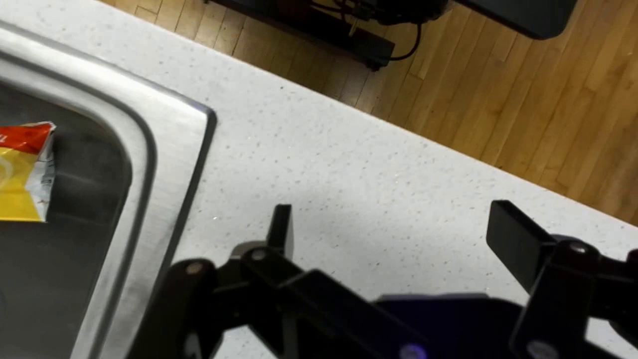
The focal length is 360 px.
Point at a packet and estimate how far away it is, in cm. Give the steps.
Pixel: (27, 173)
Edges: (27, 123), (27, 221)
Apparent size = 221 − 123 = 98 px
Real size ≈ 7.5 cm
Depth = focal length × real size ÷ apparent size = 360 × 7.5 ÷ 98 = 27.6 cm
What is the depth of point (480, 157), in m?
1.234
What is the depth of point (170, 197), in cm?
28.9
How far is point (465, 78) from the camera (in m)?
1.190
